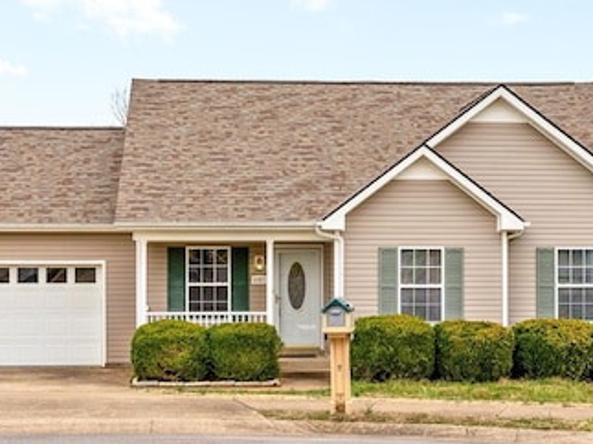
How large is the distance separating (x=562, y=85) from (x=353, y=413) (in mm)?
15955

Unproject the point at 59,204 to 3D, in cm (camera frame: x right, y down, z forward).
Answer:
(-484, -36, 2654)

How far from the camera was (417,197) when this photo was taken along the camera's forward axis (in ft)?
79.0

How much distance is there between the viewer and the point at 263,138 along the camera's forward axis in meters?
27.8

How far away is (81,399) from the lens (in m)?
18.9

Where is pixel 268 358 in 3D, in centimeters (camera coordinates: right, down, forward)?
(-46, 229, 2177)

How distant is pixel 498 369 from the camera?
2169 cm

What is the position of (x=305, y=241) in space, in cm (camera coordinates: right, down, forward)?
(19, 39, 2610)

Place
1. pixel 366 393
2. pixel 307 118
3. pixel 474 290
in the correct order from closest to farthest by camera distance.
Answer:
pixel 366 393
pixel 474 290
pixel 307 118

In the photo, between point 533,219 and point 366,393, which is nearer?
point 366,393

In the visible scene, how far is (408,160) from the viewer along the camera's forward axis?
2379cm

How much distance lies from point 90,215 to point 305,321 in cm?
491

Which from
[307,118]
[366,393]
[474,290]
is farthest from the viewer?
[307,118]

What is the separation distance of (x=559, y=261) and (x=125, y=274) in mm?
8710

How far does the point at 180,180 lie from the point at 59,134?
501 cm

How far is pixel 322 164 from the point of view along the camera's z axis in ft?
88.0

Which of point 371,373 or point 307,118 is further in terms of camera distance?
point 307,118

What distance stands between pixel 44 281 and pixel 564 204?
1056cm

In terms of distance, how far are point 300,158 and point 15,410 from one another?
11037 millimetres

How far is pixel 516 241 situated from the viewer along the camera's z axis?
25.2 m

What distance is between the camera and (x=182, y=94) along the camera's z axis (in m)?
29.5

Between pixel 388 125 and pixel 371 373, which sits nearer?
pixel 371 373

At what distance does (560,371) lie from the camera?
21.9m
